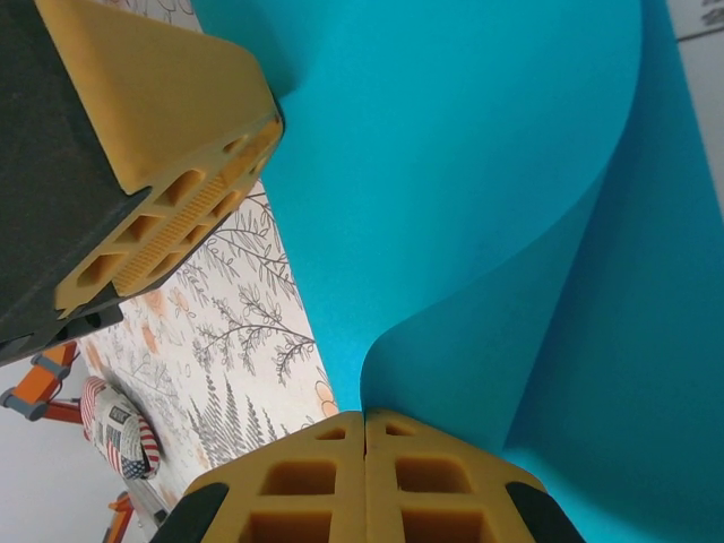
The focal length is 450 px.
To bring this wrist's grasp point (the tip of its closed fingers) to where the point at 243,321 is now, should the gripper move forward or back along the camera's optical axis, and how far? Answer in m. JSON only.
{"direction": "forward", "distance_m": 0.074}

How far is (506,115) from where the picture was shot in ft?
0.217

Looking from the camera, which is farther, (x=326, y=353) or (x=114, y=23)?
(x=326, y=353)

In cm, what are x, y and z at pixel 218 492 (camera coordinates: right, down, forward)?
(-2.0, 3.1, 6.2)

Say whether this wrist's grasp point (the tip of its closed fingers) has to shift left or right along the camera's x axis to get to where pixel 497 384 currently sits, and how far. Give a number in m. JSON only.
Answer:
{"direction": "right", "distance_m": 0.022}

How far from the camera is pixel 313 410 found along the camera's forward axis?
0.149 metres

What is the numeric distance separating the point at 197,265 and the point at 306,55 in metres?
0.110

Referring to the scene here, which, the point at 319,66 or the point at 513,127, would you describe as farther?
the point at 319,66

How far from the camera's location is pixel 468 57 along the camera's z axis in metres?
0.068

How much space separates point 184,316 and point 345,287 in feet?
0.435

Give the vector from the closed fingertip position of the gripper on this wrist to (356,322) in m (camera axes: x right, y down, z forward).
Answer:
(-0.002, -0.021, 0.017)

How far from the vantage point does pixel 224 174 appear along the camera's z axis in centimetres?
10.9

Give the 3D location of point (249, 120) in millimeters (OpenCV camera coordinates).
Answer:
(-24, -31, 93)

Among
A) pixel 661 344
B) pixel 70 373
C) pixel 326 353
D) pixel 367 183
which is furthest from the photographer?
pixel 70 373

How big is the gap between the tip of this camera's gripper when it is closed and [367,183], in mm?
53

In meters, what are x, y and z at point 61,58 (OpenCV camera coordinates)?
(-0.049, -0.035, 0.072)

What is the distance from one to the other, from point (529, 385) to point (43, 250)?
0.290ft

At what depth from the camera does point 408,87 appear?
0.079 meters

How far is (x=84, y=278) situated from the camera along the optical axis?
91 mm

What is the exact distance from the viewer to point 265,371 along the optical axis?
6.59 inches

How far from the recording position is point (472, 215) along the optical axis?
0.075 meters

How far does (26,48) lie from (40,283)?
0.038 metres

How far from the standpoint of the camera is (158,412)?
32.7cm

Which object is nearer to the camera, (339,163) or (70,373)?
(339,163)

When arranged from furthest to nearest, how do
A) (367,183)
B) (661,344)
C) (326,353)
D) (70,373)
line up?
(70,373), (326,353), (367,183), (661,344)

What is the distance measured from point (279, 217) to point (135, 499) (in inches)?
24.49
